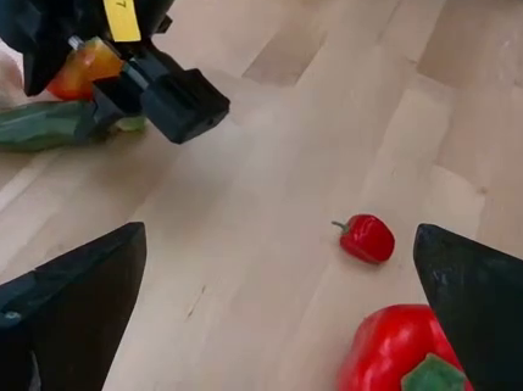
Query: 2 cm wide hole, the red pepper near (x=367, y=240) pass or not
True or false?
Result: false
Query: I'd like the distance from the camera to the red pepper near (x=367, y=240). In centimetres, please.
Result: 27.2 cm
